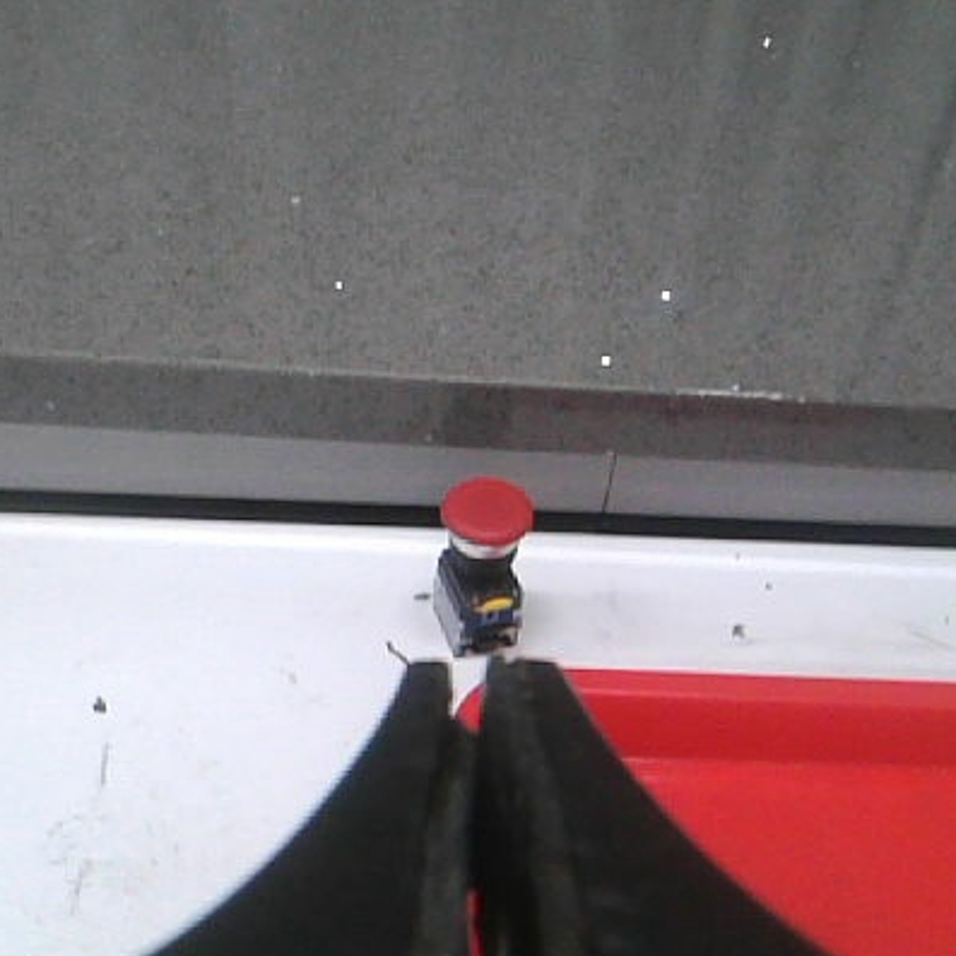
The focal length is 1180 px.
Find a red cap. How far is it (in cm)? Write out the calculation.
Pixel: (490, 511)
Edge pixels: (441, 511), (533, 511)
Span in the image = 533 - 441 = 92 px
Real span ≈ 3.7 cm
Depth = focal length · real span / span in the image = 1180 · 3.7 / 92 = 47.5 cm
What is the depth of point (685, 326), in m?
0.56
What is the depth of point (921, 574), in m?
0.58
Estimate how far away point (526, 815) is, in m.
0.09
